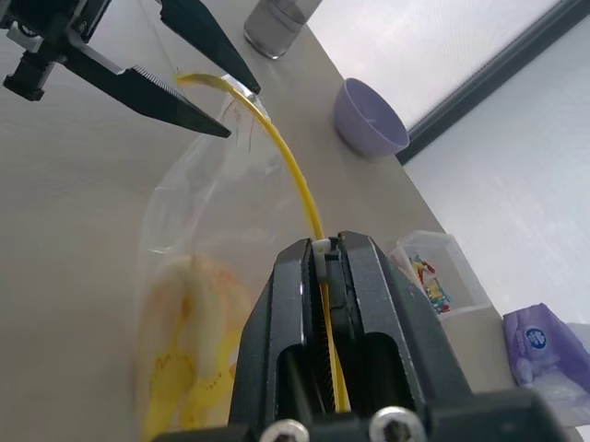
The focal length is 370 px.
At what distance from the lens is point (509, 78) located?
0.756m

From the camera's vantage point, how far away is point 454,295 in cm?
46.4

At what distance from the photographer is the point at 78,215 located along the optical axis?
0.723ft

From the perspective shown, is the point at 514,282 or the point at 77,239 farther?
the point at 514,282

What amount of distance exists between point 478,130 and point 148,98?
790 mm

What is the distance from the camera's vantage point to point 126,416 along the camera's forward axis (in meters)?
0.176

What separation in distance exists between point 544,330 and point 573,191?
32.6 centimetres

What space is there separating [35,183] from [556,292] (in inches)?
32.72

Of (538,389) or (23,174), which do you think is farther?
(538,389)

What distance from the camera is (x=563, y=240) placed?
68.7 centimetres

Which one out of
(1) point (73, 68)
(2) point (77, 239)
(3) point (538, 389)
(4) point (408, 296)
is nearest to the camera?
(4) point (408, 296)

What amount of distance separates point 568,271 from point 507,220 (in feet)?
0.458

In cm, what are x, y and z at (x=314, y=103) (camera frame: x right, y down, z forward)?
(3.6, -18.1, 57.1)

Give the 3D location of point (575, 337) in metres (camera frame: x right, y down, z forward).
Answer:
(0.383, 0.161, 0.488)

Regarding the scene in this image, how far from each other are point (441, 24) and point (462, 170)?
33.7cm

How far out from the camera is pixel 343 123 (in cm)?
54.1

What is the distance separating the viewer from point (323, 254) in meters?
0.090

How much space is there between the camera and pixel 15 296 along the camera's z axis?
0.175m

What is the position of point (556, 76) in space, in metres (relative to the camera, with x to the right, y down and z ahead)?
(0.511, -0.275, 0.700)

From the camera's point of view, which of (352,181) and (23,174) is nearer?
(23,174)

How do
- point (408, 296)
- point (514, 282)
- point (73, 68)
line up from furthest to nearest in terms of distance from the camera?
point (514, 282)
point (73, 68)
point (408, 296)

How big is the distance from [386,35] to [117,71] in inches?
34.56

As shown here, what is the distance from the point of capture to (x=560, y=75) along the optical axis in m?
0.695
